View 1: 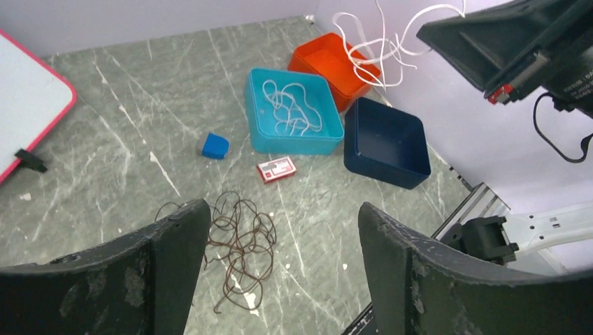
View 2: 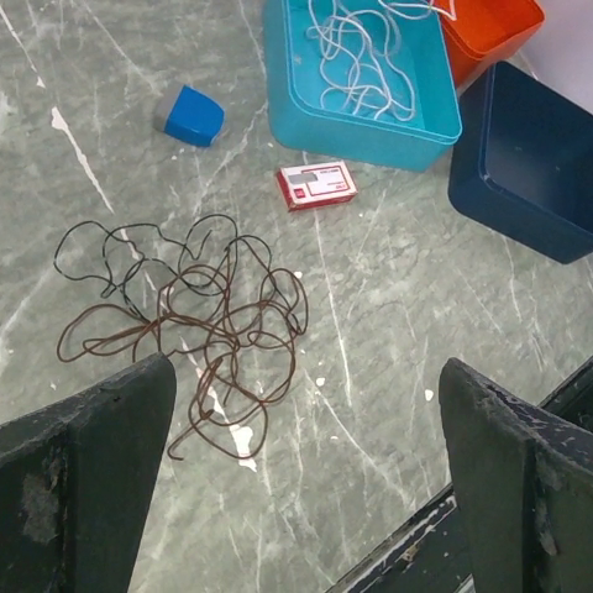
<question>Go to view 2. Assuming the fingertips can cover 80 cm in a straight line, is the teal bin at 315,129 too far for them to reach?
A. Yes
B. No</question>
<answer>B</answer>
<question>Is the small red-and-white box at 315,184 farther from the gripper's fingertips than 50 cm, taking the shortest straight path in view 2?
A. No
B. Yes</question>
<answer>A</answer>
